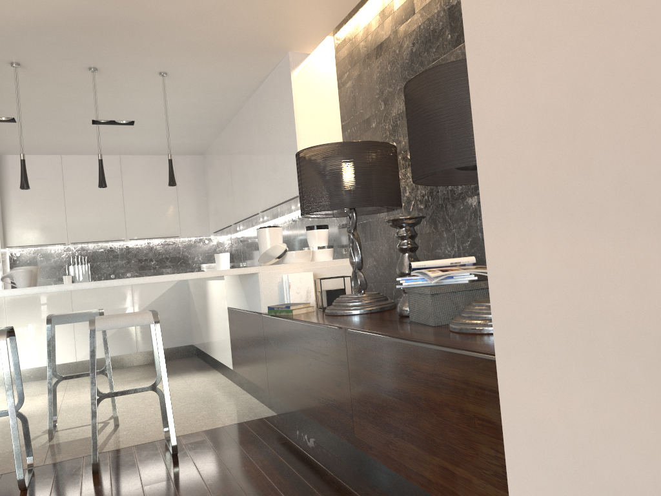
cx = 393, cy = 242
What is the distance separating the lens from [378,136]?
3.66 metres

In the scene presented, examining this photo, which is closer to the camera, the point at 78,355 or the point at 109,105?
the point at 109,105

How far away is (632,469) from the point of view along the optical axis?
2.96 ft

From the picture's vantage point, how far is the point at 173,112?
5.27 metres

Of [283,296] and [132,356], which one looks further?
[132,356]

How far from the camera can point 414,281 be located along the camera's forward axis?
2447 millimetres

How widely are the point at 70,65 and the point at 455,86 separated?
3.24m

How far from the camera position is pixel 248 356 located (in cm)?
428

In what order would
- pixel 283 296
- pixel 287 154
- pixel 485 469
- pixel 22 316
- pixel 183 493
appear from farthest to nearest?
pixel 22 316 > pixel 287 154 > pixel 283 296 > pixel 183 493 > pixel 485 469

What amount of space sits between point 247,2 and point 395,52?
888 millimetres

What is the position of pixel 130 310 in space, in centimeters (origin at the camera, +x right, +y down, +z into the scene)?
(-302, 78, 654)

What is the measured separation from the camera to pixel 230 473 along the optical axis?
9.12 feet

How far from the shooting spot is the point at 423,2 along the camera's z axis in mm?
3084

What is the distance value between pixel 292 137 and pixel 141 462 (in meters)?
2.29

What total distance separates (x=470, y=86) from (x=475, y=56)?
0.20 ft

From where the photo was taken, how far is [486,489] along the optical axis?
167 centimetres

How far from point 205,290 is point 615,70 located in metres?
5.41

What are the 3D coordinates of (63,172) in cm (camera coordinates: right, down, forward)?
(-380, -81, 654)

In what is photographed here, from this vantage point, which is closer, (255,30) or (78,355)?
(255,30)

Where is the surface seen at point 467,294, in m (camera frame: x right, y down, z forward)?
(0.31, 0.22, 2.35)

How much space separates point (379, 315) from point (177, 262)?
5197 millimetres

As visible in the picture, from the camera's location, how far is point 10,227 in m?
6.27

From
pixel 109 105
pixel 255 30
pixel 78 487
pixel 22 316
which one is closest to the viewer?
pixel 78 487
